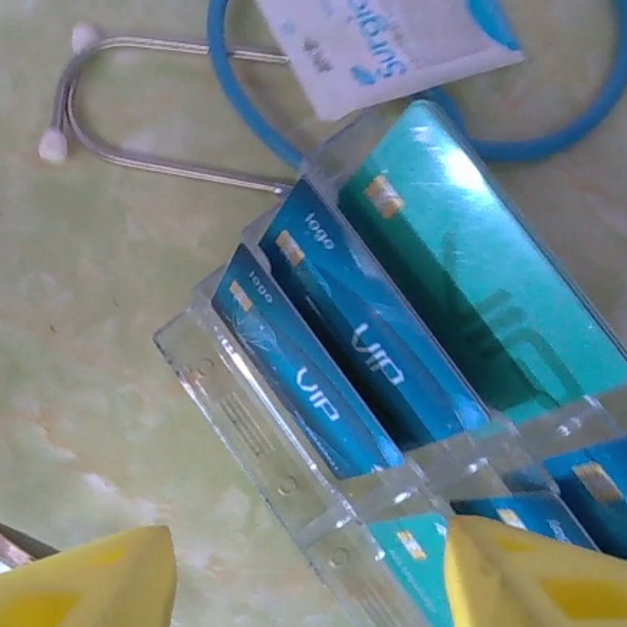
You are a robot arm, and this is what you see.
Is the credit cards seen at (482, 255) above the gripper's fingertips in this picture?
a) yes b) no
a
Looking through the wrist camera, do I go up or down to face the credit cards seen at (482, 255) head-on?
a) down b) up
b
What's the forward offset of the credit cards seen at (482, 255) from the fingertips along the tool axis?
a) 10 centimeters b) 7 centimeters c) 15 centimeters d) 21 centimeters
b
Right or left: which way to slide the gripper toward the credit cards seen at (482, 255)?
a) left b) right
b
